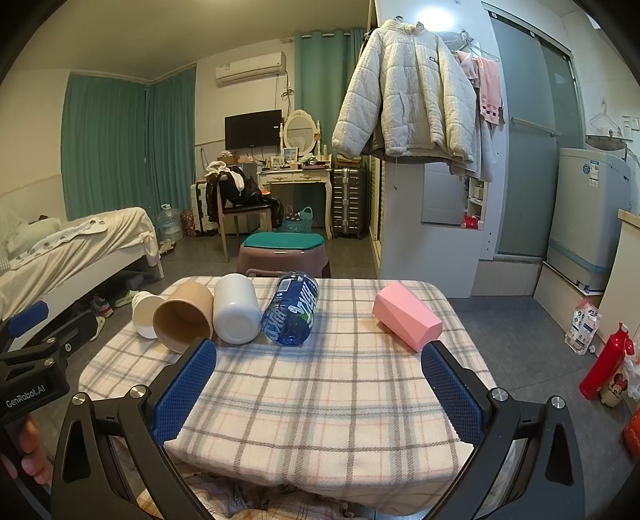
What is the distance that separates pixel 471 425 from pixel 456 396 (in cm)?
1.4

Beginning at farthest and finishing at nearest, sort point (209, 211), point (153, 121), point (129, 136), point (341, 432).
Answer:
point (153, 121), point (129, 136), point (209, 211), point (341, 432)

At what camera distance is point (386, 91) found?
0.818m

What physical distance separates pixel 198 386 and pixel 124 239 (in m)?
1.709

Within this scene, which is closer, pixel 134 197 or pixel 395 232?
pixel 395 232

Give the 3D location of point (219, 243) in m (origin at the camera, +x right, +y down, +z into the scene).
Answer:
(-1.057, -0.253, 2.424)

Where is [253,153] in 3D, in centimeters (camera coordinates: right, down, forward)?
(-78.4, -135.5, 262.4)

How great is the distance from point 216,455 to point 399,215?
1246 mm

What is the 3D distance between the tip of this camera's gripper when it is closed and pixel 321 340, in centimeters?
22.1

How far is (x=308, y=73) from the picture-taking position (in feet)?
7.153

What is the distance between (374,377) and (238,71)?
3.239 metres

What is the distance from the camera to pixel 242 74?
7.043ft

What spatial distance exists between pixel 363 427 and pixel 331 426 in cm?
3.2

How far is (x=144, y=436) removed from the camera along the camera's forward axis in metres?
0.042

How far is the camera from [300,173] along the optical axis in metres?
2.277

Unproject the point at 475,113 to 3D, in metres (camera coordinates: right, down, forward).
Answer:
(0.702, -0.699, 0.789)

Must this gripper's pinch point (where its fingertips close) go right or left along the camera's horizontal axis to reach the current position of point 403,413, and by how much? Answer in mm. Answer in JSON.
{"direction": "right", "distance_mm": 87}

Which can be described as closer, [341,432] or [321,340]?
[341,432]

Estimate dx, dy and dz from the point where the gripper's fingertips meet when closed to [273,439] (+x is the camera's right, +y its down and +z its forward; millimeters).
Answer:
(-46, 129, 65)

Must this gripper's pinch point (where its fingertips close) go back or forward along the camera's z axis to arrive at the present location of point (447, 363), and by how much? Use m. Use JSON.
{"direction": "back", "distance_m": 0.046}

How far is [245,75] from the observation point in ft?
7.110

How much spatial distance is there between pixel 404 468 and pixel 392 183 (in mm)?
1198

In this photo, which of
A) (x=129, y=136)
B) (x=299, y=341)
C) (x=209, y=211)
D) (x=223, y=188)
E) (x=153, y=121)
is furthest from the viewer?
(x=153, y=121)

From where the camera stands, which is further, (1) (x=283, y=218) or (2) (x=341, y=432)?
(1) (x=283, y=218)

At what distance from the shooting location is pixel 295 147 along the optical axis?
2.492 meters

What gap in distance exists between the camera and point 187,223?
2.719 m

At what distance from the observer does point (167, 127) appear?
2.654 m
